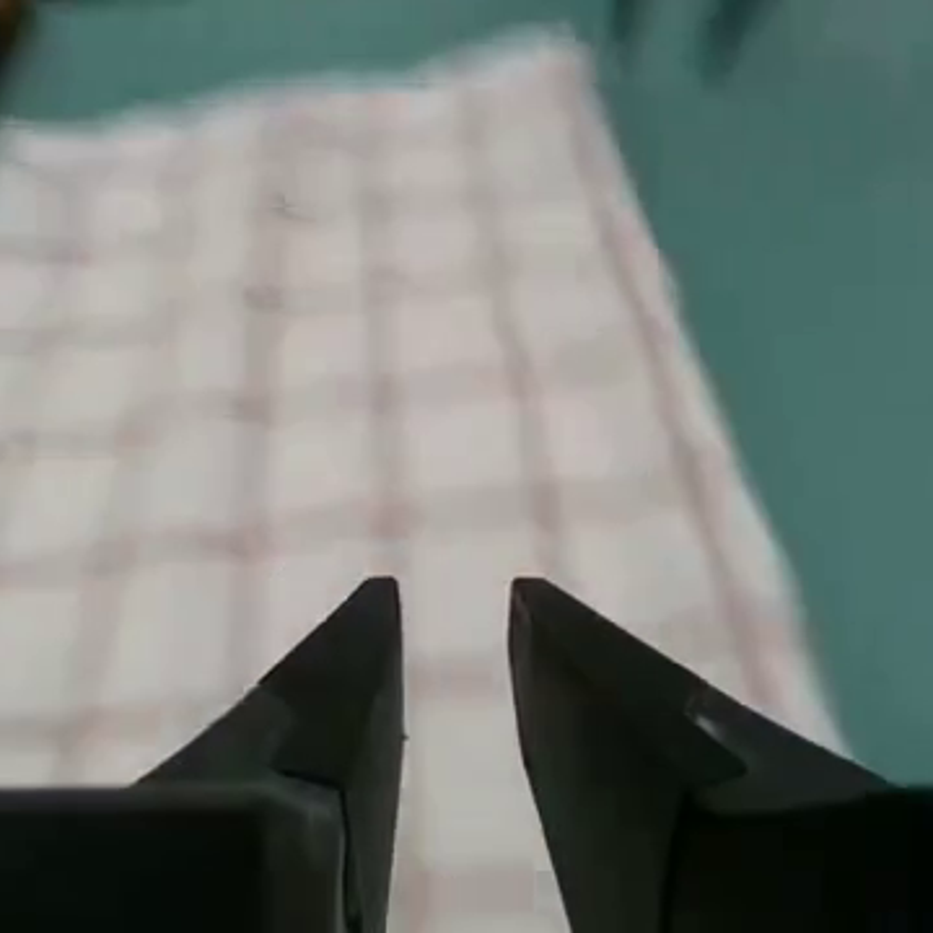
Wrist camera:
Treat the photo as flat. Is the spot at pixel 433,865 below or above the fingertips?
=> below
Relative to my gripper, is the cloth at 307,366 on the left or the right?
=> left
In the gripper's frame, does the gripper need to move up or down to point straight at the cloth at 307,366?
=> down
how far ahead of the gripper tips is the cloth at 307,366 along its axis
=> 0.280 metres
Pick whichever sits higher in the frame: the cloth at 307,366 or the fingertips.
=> the cloth at 307,366
